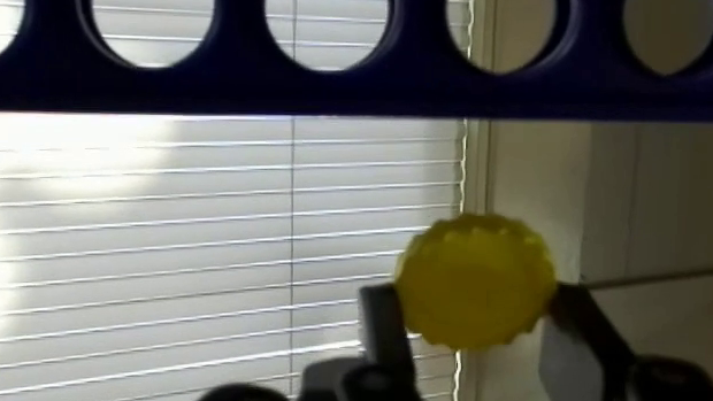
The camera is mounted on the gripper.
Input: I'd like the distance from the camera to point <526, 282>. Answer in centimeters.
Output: 17.0
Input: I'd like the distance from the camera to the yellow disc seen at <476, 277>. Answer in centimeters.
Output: 17.0
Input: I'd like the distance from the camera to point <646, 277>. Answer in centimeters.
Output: 90.1
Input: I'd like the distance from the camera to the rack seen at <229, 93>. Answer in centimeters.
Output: 16.6
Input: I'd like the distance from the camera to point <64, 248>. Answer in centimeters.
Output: 64.7
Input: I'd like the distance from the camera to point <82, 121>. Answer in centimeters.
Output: 64.0
